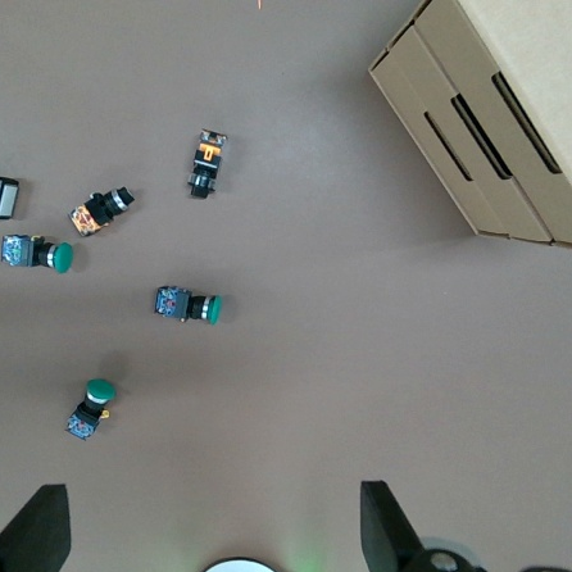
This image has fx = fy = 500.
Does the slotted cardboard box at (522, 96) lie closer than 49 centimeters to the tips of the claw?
Yes

